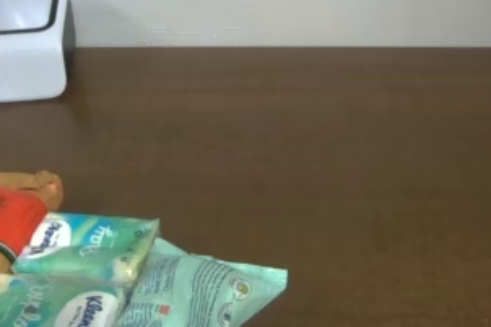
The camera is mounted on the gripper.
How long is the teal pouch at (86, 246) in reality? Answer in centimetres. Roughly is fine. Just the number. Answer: 7
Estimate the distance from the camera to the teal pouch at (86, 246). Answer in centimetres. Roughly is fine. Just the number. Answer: 31
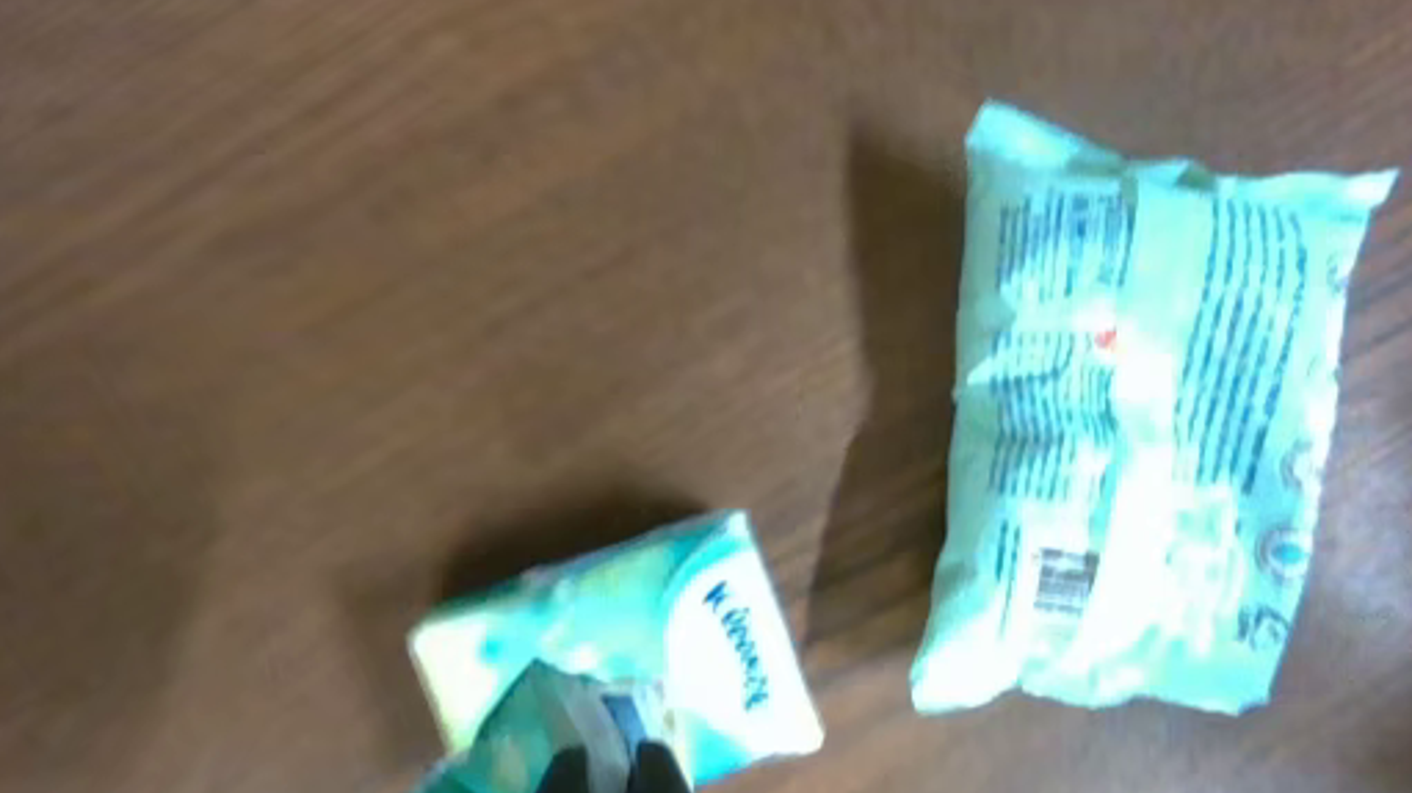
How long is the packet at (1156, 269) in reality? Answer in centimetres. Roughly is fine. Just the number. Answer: 12
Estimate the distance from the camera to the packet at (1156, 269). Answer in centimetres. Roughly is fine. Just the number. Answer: 18
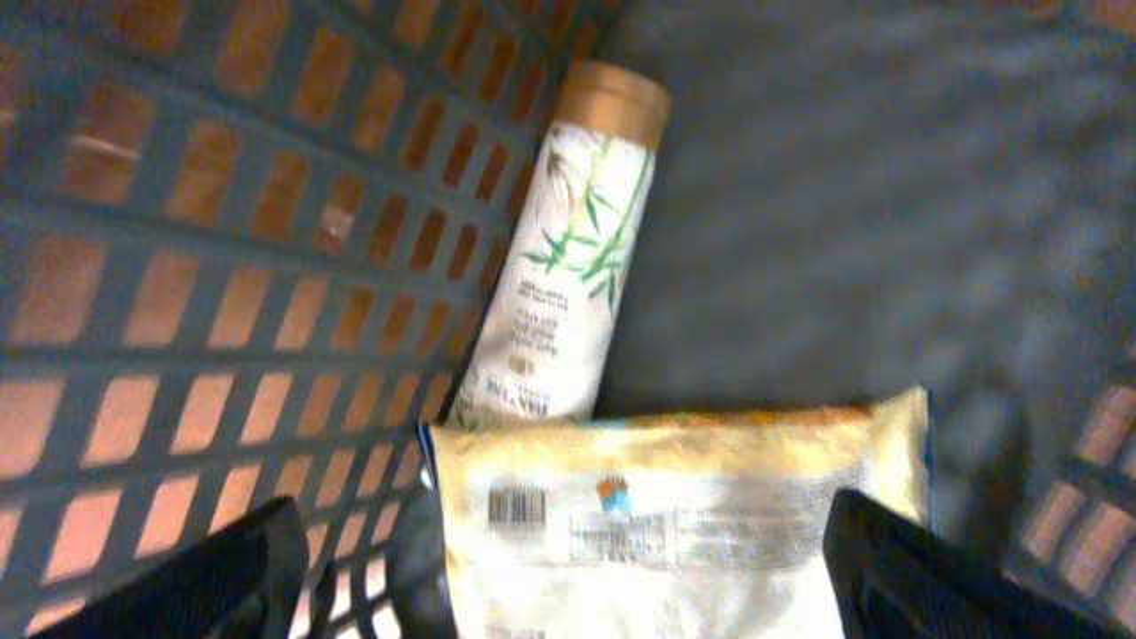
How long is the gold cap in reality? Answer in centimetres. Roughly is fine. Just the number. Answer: 5
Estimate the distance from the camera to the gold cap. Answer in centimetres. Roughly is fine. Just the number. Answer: 24
